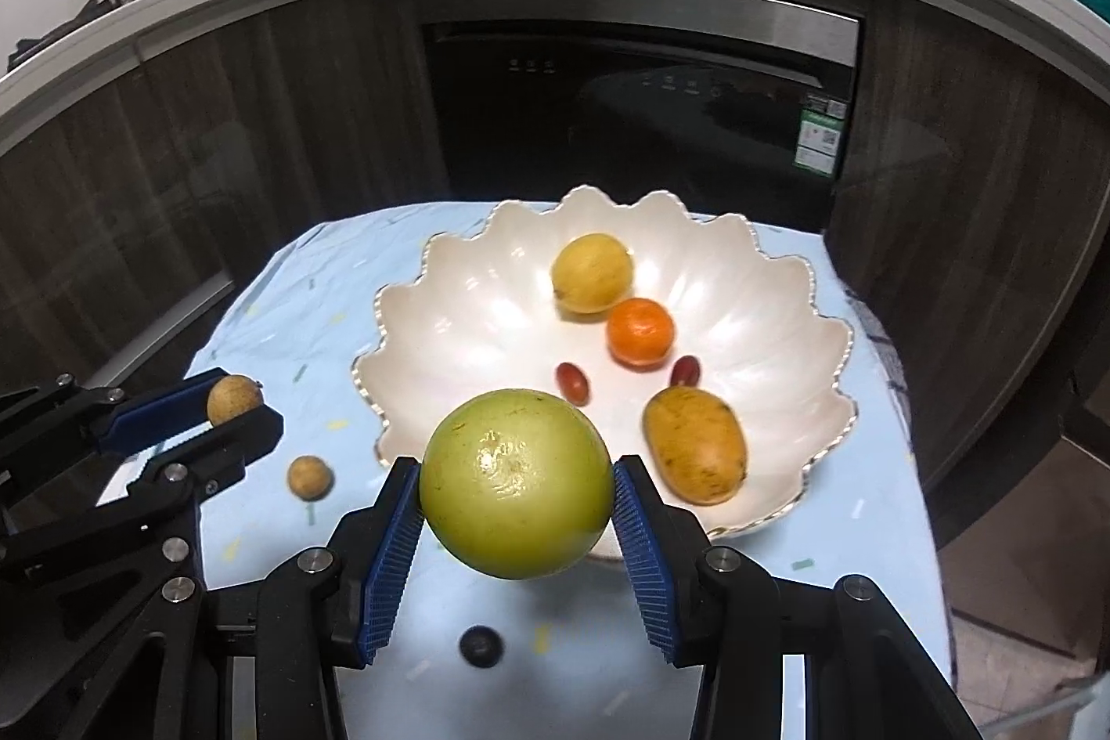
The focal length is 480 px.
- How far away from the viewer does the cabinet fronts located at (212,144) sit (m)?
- 0.475 metres
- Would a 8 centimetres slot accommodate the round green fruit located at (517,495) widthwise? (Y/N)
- Y
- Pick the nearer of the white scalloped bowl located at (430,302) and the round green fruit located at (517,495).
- The round green fruit
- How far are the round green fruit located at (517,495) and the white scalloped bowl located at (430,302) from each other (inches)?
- 9.4 inches
